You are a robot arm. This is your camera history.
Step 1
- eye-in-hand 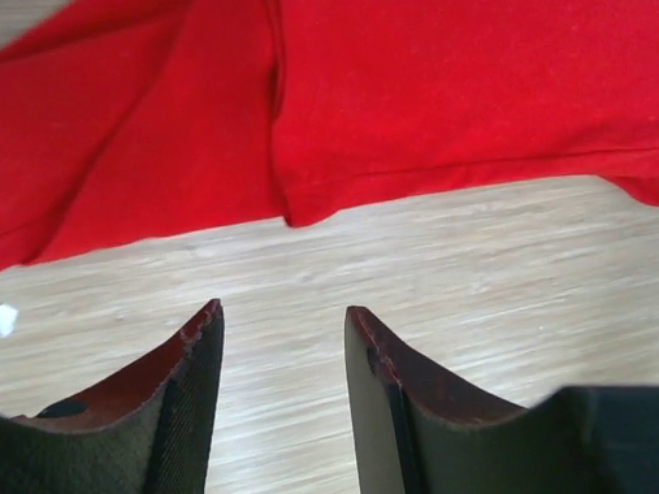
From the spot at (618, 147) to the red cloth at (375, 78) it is 0.13 metres.
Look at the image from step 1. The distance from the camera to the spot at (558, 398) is 0.04 metres.
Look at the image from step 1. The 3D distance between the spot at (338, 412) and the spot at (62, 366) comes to 0.16 metres.
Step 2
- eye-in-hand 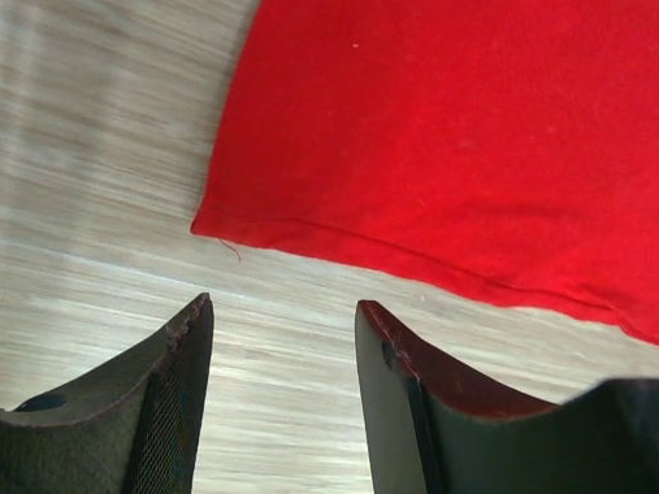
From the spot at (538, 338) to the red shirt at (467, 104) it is 0.12 metres.
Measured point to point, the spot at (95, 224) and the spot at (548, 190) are 0.16 metres apart.
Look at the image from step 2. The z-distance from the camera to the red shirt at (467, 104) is 0.16 metres.
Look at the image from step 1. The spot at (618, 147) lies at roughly 0.25 metres from the camera.
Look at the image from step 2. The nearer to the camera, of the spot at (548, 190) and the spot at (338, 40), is the spot at (338, 40).
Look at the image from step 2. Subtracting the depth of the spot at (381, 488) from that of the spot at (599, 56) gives 0.06 metres.
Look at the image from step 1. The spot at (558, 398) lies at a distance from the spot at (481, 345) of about 0.29 metres.
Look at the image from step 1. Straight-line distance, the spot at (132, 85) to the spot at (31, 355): 0.13 metres.
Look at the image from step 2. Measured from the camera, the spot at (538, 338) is 0.23 metres away.
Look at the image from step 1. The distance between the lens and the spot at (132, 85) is 0.18 metres.
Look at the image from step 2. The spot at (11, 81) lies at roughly 0.13 metres from the camera.
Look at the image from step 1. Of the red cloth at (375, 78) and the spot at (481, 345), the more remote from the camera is the spot at (481, 345).
